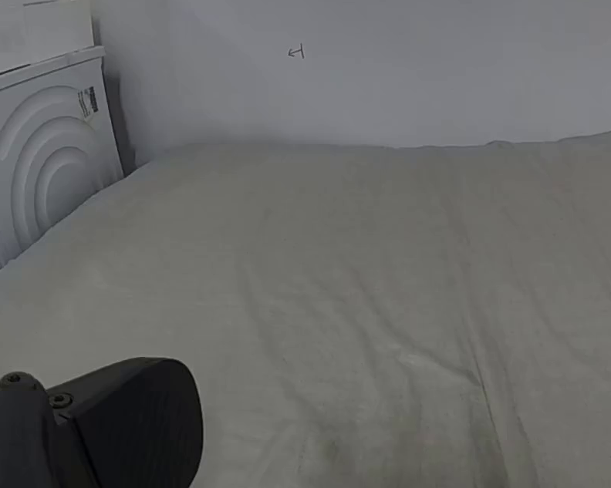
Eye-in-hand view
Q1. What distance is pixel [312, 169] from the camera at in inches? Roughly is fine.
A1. About 41 inches.

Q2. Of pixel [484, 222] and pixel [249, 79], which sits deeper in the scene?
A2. Pixel [249, 79].

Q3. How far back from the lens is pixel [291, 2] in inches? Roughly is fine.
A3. About 43 inches.

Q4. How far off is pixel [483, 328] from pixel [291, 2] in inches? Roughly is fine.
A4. About 39 inches.

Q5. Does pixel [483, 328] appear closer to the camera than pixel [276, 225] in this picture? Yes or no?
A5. Yes.

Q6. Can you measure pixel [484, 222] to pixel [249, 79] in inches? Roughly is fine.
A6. About 33 inches.

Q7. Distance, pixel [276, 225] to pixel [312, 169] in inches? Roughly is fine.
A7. About 11 inches.

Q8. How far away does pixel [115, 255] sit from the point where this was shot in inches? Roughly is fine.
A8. About 31 inches.

